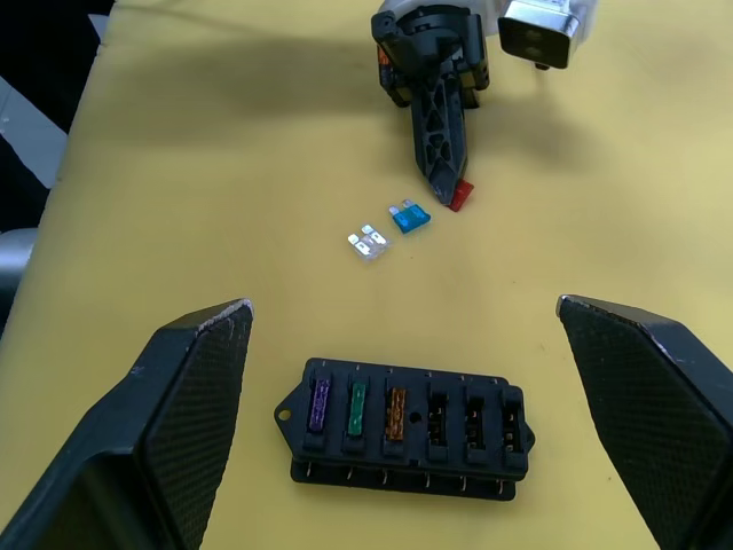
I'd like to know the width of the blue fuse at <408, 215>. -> 1.7 centimetres.
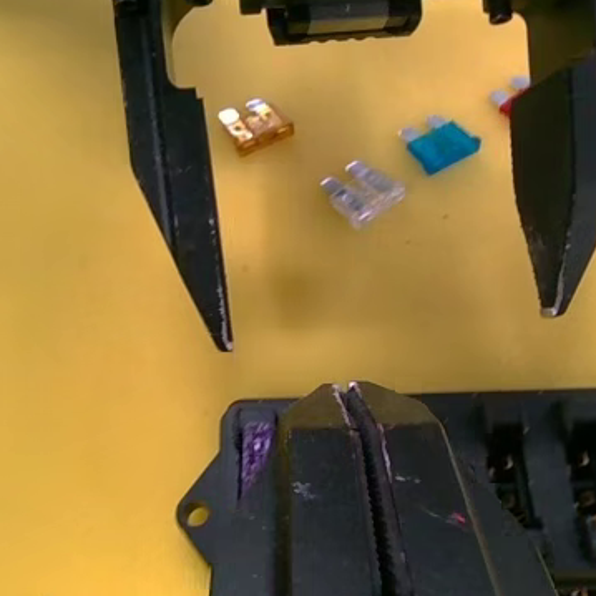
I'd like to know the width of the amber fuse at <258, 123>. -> 1.7 centimetres.
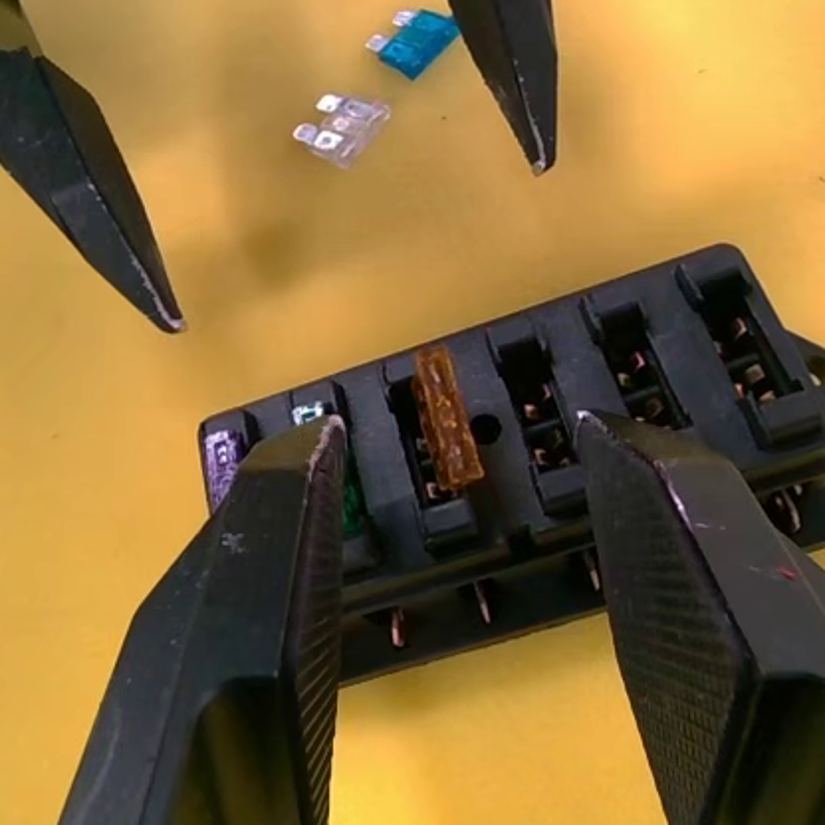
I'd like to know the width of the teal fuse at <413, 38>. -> 1.9 centimetres.
